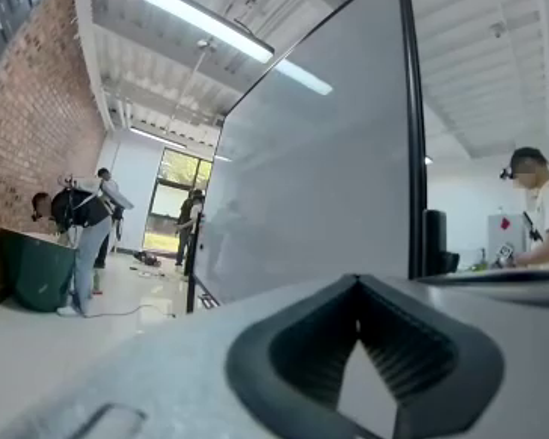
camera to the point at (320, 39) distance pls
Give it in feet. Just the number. 1.6
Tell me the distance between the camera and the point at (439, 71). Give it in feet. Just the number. 4.8
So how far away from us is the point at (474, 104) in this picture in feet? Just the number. 5.6
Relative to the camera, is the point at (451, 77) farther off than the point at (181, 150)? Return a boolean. False
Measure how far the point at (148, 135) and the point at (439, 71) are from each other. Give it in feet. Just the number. 15.0
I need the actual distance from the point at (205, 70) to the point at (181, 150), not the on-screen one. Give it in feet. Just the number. 8.0
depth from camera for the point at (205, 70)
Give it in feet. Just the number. 7.2
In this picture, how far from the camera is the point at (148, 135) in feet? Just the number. 12.8
